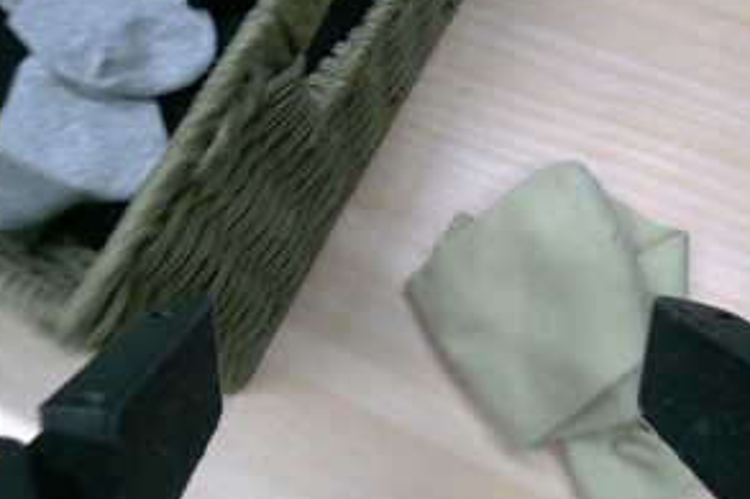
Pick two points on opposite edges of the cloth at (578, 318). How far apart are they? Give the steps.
True size ~ 12.4 cm
Edge pixels: (500, 201), (688, 484)
Size in the image = sqrt((688 - 500)**2 + (484 - 201)**2) = 340 px
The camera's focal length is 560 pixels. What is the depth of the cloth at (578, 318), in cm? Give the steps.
Depth = focal length * true size / size in the image = 560 * 12.4 / 340 = 20.4 cm
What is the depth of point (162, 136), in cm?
24.1
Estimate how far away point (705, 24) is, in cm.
24.8
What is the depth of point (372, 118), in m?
0.217
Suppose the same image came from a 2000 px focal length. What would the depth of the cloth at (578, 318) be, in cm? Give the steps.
Depth = focal length * true size / size in the image = 2000 * 12.4 / 340 = 72.9 cm
